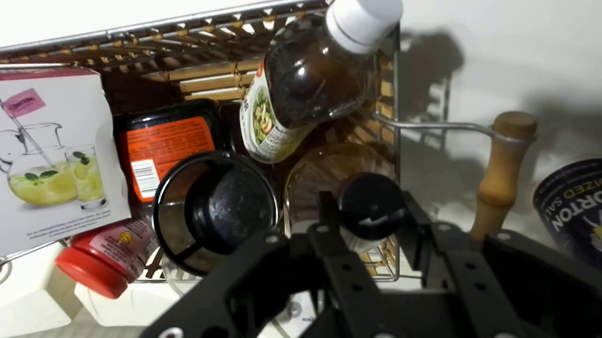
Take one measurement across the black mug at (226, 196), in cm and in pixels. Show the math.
Actual size ≈ 8.7 cm
Endpoints: (159, 241), (263, 172)
Apparent size = √((263 - 159)² + (241 - 172)²) = 125 px
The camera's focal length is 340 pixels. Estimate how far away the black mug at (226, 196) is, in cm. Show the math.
Depth = focal length · actual size / apparent size = 340 · 8.7 / 125 = 23.7 cm
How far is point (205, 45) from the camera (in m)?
0.265
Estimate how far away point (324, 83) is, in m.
0.175
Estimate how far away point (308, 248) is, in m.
0.122
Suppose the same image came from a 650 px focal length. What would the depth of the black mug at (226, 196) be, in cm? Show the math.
Depth = focal length · actual size / apparent size = 650 · 8.7 / 125 = 45.2 cm
